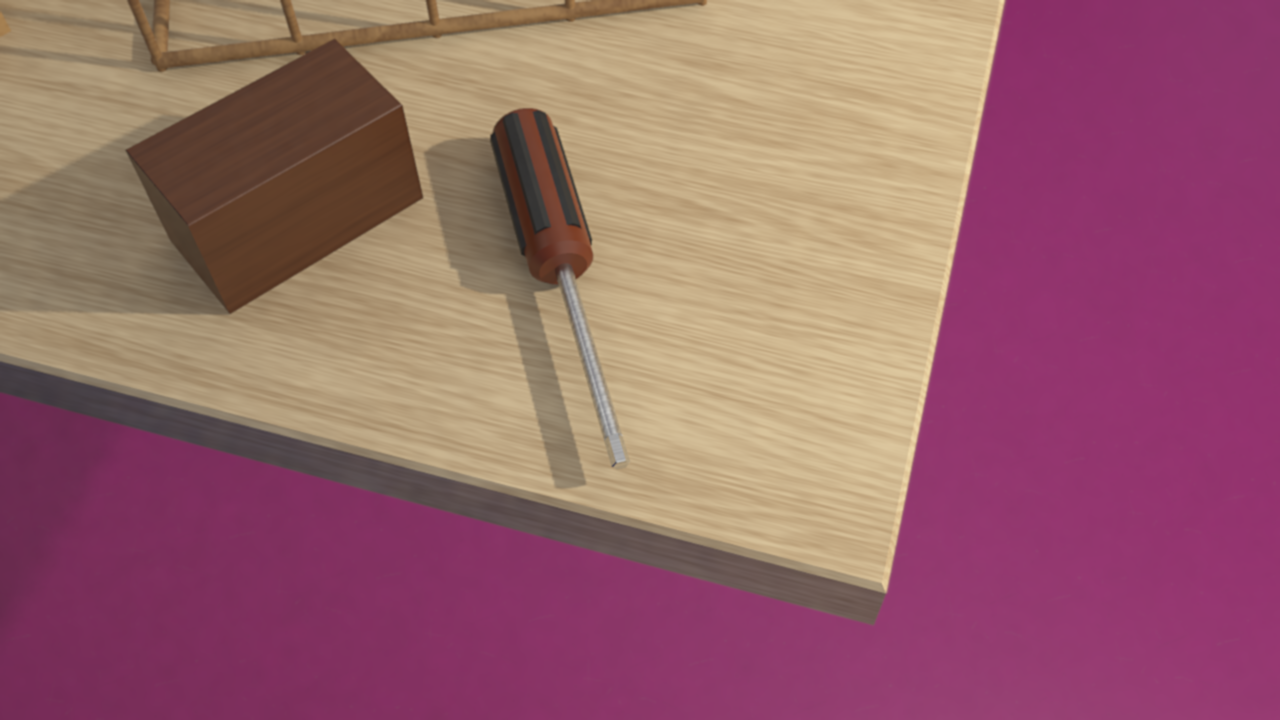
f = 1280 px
* **the point at (614, 1) depth from viewpoint:** 52.5cm
* **range to the point at (362, 234):** 46.7cm
* **the screwdriver at (554, 238) depth (from camera):** 43.5cm
